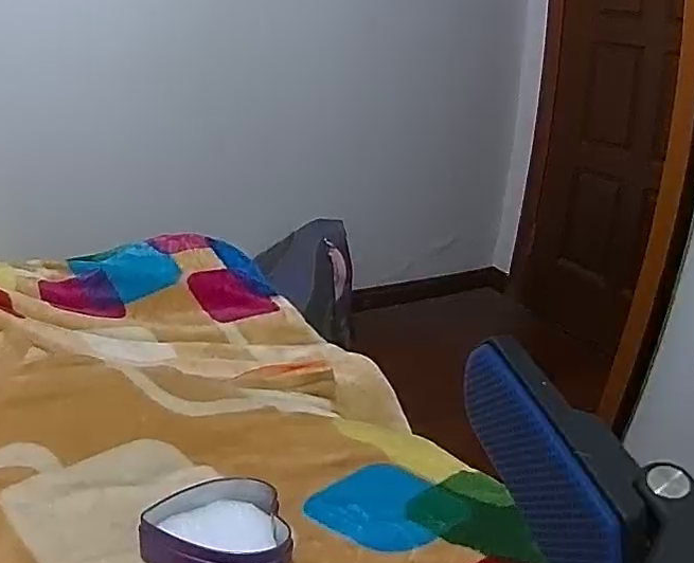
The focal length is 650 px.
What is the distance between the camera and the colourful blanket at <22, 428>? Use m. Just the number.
0.47
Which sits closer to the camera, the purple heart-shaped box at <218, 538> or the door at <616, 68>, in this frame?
purple heart-shaped box
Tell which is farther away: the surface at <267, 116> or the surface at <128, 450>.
surface at <267, 116>
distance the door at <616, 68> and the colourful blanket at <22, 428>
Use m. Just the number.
2.01
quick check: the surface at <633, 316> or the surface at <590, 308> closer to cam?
surface at <633, 316>
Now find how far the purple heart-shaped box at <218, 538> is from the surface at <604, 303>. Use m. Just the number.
1.95
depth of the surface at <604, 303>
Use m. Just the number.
2.11
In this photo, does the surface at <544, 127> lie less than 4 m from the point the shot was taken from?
yep
